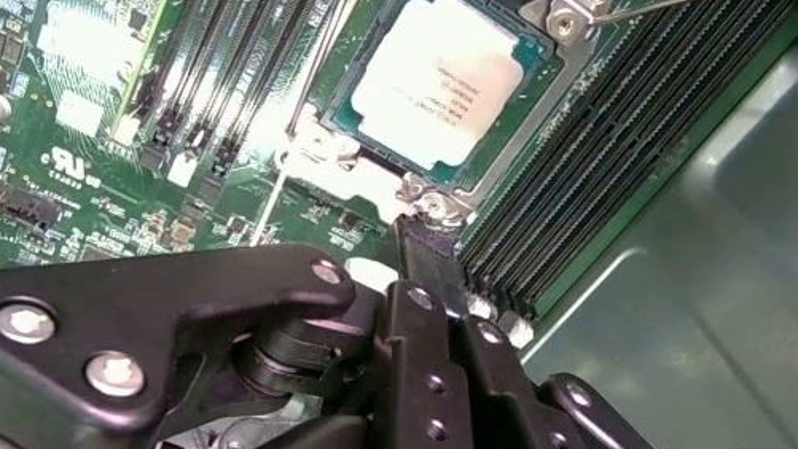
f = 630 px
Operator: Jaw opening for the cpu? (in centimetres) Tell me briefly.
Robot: 4.3 cm wide.
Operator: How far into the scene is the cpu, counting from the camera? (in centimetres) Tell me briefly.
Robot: About 19.2 cm from the camera.
